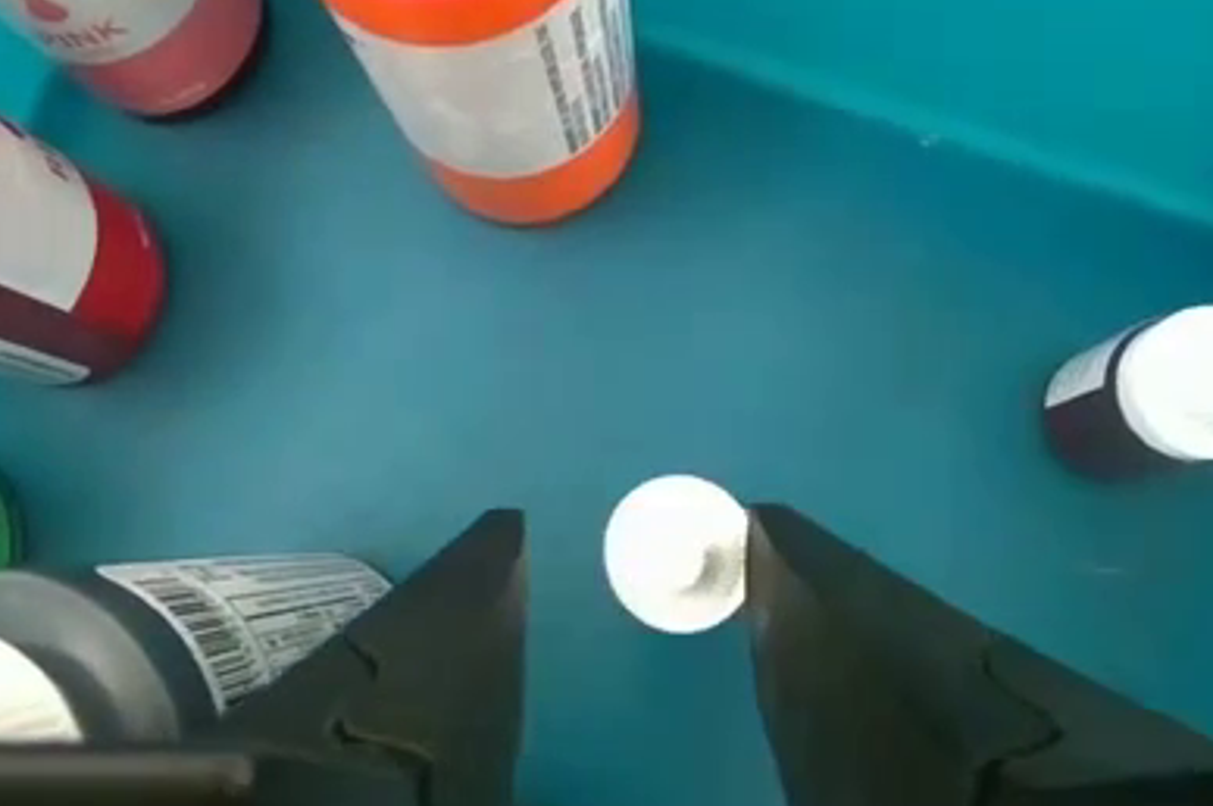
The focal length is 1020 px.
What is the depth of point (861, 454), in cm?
15.6
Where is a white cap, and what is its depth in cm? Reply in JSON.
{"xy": [1186, 395], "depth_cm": 11.8}
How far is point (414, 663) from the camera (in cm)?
7.0
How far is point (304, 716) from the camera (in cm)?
6.3
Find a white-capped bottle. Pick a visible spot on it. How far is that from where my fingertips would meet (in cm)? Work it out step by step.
Where the fingertips would meet: pixel (645, 558), depth ≈ 11.0 cm
White-capped bottle: pixel (673, 560), depth ≈ 11.4 cm
Forward = object depth - fingertip depth = 11.4 - 11.0 = 0.4 cm
Right of the fingertips ≈ 0.4 cm
Down from the fingertips ≈ 0.1 cm
Distance = √(forward² + right² + down²) = √(0.4² + 0.4² + 0.1²) = 0.6 cm
